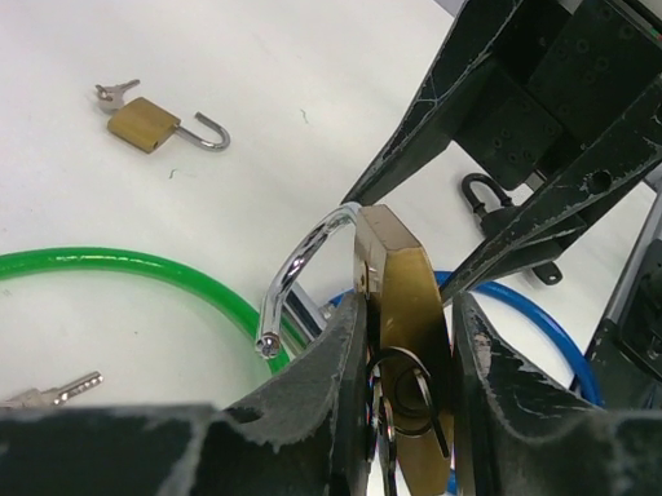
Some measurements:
How far into the scene is the spot at [660, 229], counting from the camera? Report lengths in millimetres. Just the number.
600
I'd like the distance from the camera to the spot at [110, 110]. Report lengths in millimetres. Just the number.
405
Find the depth of the spot at [62, 397]. Report lengths in millimetres. Just the number.
284
